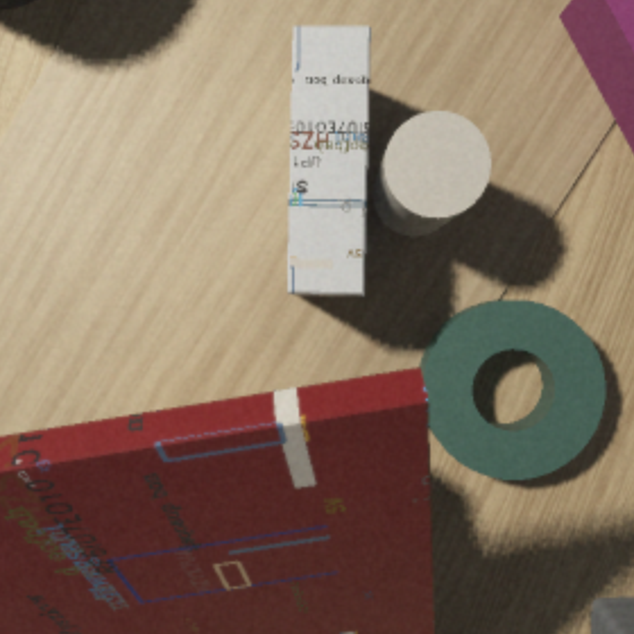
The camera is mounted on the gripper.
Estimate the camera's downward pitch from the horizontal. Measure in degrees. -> Approximately 89°.
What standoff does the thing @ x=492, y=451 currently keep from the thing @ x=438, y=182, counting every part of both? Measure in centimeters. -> Approximately 3.4 centimeters.
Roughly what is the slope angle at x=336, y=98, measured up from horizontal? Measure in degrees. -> Approximately 0°.
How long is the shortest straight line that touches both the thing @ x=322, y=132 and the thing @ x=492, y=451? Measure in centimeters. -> Approximately 3.5 centimeters.
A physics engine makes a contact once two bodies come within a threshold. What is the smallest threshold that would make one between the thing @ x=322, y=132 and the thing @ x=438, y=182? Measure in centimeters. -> Approximately 0.5 centimeters.
